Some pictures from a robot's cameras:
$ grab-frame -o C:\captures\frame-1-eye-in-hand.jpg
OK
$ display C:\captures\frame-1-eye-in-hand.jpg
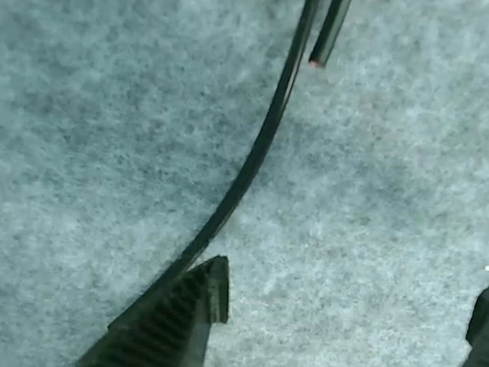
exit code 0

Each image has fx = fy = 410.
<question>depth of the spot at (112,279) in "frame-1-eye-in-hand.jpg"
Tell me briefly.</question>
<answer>Roughly 137 mm.</answer>
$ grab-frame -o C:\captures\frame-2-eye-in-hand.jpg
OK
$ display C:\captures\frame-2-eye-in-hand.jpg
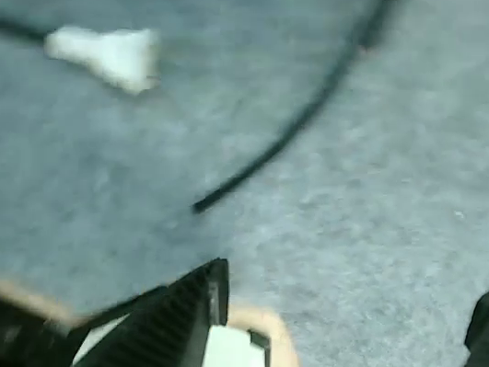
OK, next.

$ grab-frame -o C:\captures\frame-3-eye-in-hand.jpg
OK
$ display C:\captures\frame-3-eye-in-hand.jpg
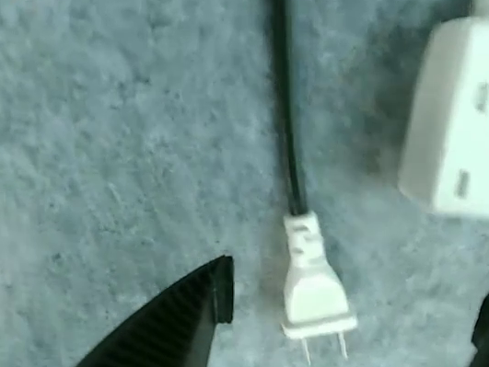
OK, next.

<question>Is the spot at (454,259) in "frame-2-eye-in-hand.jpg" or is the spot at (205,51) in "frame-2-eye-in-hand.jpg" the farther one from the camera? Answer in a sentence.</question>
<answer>The spot at (454,259) in "frame-2-eye-in-hand.jpg" lies farther out.</answer>
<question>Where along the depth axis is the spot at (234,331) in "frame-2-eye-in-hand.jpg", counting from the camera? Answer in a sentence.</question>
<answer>It's about 222 mm away.</answer>
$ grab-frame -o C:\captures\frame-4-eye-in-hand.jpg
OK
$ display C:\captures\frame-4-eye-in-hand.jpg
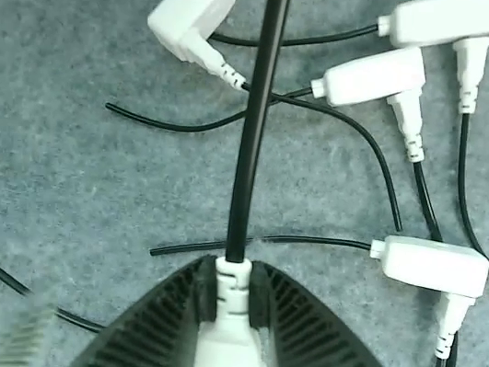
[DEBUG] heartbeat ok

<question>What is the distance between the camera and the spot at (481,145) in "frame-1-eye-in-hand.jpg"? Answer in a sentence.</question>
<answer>The camera is 128 mm from the spot at (481,145) in "frame-1-eye-in-hand.jpg".</answer>
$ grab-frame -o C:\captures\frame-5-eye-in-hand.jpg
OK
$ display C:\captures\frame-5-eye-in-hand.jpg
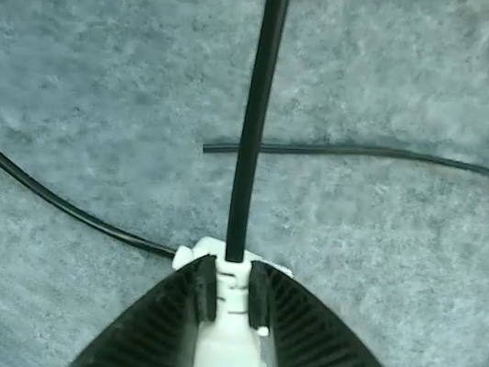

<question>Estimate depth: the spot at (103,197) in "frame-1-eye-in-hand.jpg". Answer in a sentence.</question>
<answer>The depth is 131 mm.</answer>
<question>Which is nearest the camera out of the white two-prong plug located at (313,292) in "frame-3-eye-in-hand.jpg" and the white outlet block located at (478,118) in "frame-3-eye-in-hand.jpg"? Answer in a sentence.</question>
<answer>The white outlet block is the nearer one.</answer>
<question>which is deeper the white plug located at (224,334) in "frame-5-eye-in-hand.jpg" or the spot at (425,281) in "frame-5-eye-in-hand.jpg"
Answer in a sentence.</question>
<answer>The farther one is the spot at (425,281) in "frame-5-eye-in-hand.jpg".</answer>
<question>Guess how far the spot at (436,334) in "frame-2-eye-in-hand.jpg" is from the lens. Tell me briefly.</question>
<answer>About 221 mm from the camera.</answer>
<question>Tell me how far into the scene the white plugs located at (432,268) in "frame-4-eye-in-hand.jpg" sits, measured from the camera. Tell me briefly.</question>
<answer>Roughly 203 mm from the viewpoint.</answer>
